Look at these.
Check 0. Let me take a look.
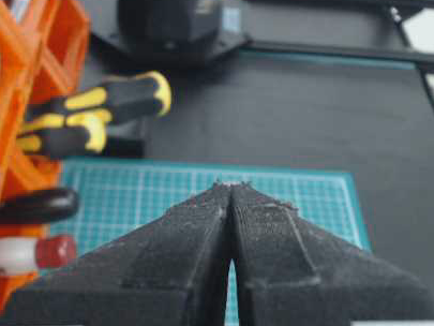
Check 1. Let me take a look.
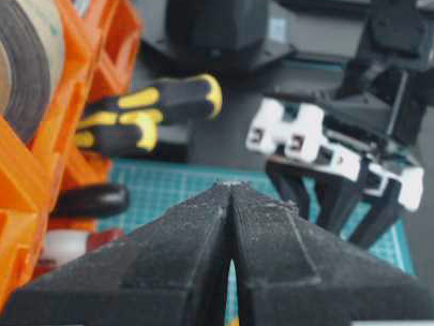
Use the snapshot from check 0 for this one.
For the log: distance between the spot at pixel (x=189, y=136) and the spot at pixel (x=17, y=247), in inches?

14.3

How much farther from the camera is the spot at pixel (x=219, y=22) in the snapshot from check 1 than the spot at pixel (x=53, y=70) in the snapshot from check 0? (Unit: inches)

12.2

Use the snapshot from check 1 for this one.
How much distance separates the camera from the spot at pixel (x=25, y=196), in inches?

9.7

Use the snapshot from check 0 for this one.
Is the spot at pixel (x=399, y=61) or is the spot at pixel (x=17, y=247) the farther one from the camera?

spot at pixel (x=399, y=61)

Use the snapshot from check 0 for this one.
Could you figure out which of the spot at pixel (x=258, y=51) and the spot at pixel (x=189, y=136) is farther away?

spot at pixel (x=258, y=51)

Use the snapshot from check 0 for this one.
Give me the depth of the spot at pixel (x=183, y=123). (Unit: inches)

28.2

